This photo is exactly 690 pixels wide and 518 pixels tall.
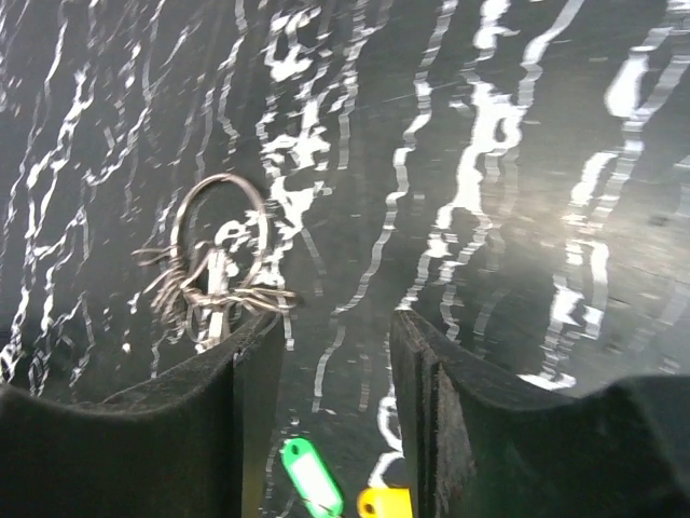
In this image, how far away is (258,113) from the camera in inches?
10.46

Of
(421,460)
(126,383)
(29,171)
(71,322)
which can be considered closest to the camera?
(421,460)

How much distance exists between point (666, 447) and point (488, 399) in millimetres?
37

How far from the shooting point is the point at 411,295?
0.225 m

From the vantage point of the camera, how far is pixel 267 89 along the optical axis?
0.263 metres

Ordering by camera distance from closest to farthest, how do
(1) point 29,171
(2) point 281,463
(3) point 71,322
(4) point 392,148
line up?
(4) point 392,148, (2) point 281,463, (3) point 71,322, (1) point 29,171

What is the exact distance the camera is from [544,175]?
0.200 m

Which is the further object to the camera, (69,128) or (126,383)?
(69,128)

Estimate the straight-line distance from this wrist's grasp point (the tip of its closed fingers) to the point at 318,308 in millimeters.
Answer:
99

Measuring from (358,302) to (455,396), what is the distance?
0.538 ft

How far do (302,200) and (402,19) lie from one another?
0.370 feet

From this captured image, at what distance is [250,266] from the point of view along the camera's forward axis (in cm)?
26.7

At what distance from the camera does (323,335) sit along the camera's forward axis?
0.246 meters

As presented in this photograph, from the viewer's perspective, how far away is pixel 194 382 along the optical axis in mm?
82

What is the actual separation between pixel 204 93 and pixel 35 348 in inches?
10.27

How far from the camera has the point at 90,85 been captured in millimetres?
330

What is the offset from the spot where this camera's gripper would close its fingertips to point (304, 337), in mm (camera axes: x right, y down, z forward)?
(-16, 27, 102)

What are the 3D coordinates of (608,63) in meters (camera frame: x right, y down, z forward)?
(0.119, -0.090, 0.189)

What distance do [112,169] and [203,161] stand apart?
0.291ft

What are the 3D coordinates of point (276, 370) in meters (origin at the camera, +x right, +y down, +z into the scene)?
(-0.021, 0.033, 0.131)

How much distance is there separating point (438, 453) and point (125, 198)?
0.302 metres

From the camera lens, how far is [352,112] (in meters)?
0.240

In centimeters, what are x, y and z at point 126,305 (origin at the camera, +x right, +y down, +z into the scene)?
(-16.2, 3.2, 31.1)

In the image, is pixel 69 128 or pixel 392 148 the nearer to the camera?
pixel 392 148

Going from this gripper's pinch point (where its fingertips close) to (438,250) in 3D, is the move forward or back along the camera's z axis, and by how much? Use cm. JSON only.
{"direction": "forward", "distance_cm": 7.1}

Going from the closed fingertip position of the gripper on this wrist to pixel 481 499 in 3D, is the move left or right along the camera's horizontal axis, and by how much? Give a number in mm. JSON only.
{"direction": "right", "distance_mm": 30}

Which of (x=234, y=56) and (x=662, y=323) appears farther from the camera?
(x=234, y=56)
